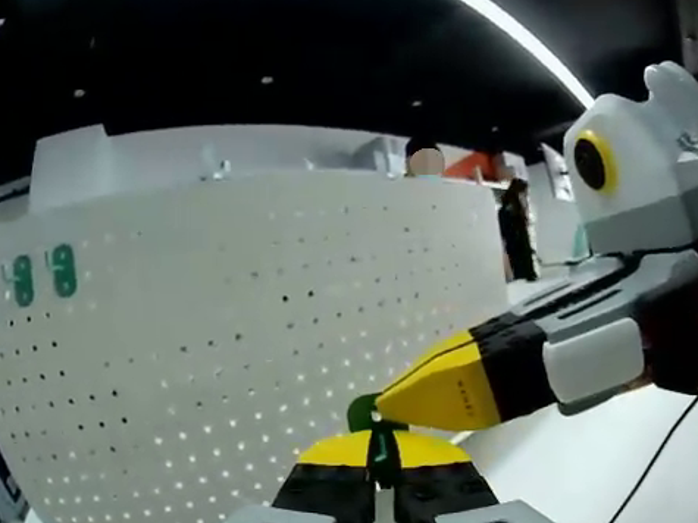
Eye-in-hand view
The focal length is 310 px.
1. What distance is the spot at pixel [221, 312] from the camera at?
25.3 cm
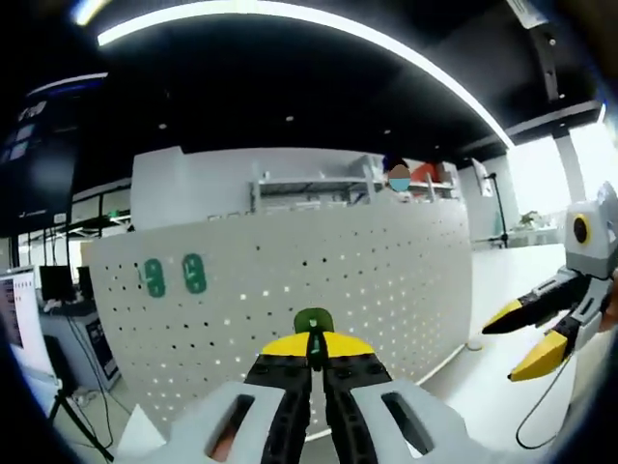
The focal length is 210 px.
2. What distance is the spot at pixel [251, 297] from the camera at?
21.7 cm
